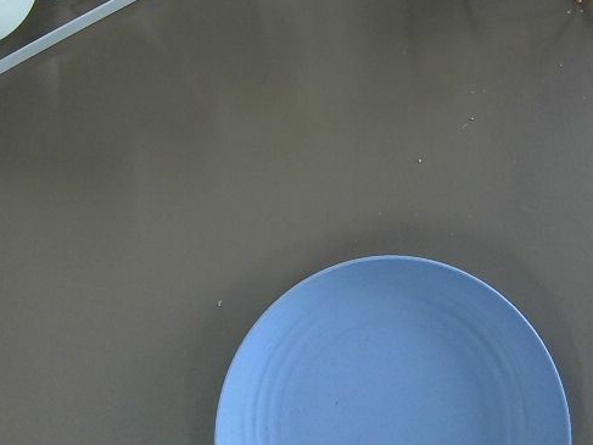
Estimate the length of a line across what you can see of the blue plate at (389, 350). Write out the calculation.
True size ~ 20.0 cm
Edges: (239, 350), (546, 350)
Size in the image = 546 - 239 = 307 px
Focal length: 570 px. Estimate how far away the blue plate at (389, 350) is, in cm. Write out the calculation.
Depth = focal length * true size / size in the image = 570 * 20.0 / 307 = 37.1 cm
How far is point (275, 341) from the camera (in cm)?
37.9
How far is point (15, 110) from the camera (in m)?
0.408
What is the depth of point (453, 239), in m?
0.401
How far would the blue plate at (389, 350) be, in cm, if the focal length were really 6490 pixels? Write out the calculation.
Depth = focal length * true size / size in the image = 6490 * 20.0 / 307 = 422.8 cm
